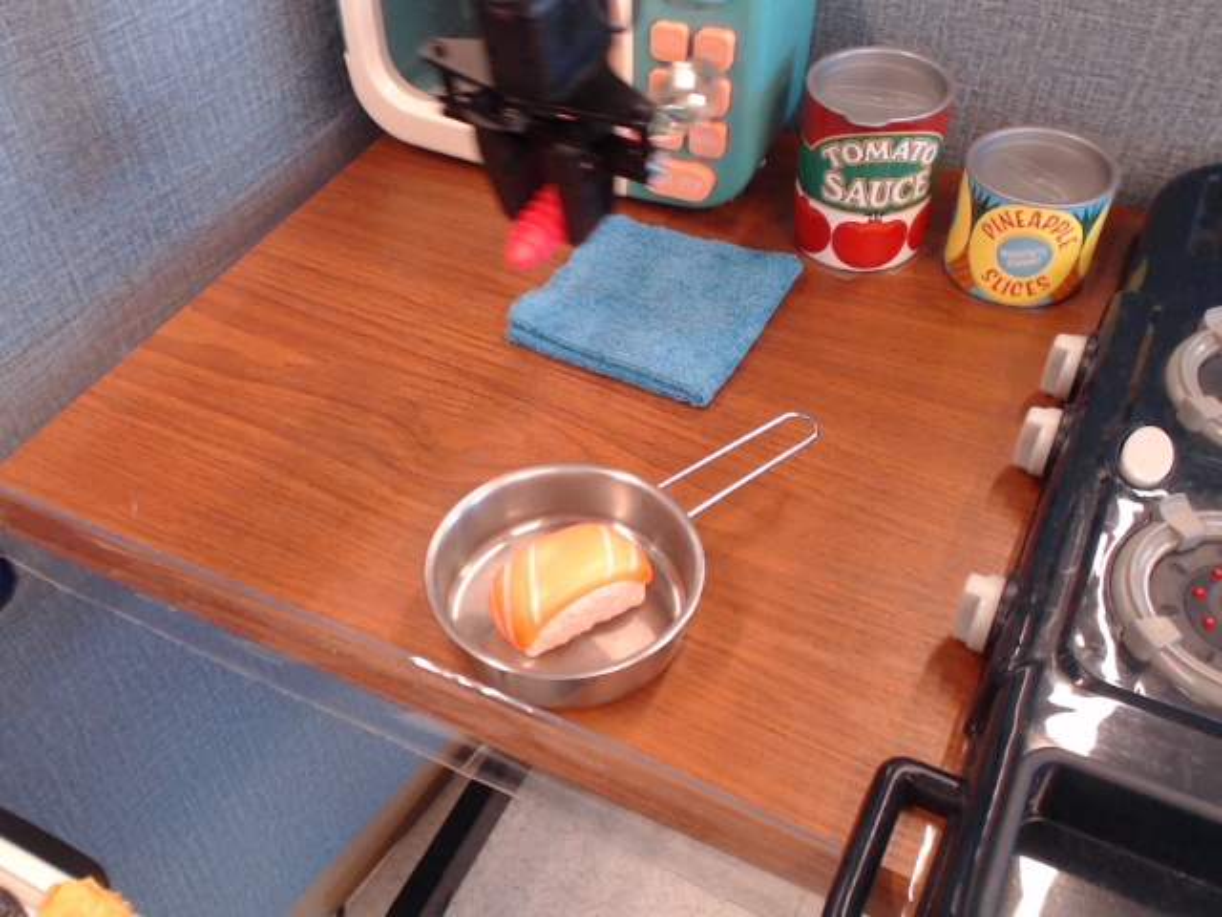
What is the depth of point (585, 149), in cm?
42.6
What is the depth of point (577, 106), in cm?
41.8
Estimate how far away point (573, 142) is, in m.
0.429
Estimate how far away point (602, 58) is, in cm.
43.3
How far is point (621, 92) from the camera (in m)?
0.420
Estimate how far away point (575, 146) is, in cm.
42.8
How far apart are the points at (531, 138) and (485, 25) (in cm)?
5.2
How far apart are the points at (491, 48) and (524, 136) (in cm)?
4.3
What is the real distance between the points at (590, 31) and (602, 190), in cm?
6.4
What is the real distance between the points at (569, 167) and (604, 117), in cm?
2.7
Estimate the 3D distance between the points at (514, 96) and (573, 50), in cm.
2.7
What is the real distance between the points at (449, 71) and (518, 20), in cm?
6.6
